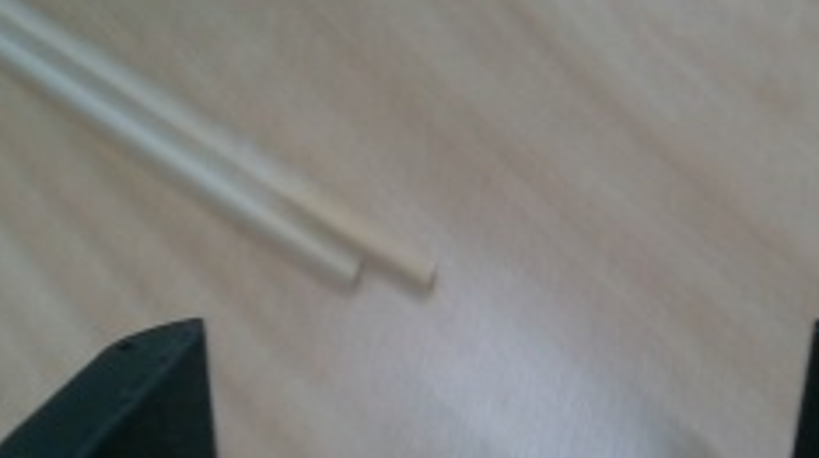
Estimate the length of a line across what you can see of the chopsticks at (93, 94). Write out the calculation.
Physical size: about 1.3 cm
Edges: (81, 114), (114, 64)
Apparent size = sqrt((114 - 81)^2 + (114 - 64)^2) = 60 px
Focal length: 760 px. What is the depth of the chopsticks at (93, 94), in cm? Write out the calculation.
Depth = focal length * physical size / apparent size = 760 * 1.3 / 60 = 16.5 cm
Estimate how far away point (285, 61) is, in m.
0.158
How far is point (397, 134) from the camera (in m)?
0.150
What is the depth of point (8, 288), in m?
0.138
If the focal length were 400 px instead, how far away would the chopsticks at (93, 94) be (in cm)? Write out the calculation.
Depth = focal length * physical size / apparent size = 400 * 1.3 / 60 = 8.7 cm
